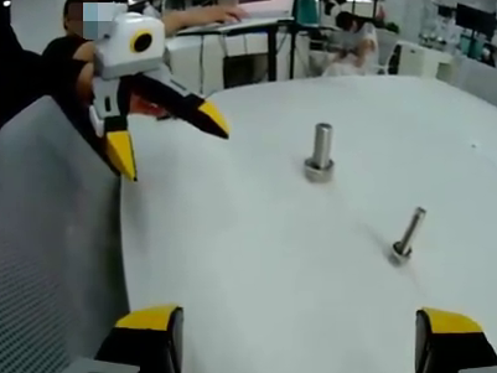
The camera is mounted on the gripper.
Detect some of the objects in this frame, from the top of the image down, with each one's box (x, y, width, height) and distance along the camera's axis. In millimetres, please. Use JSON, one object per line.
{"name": "black monitor", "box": [456, 4, 40, 32], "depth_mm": 2366}
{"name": "metal bolt", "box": [305, 123, 30, 60], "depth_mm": 304}
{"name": "metal bolt", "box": [389, 207, 37, 58], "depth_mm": 213}

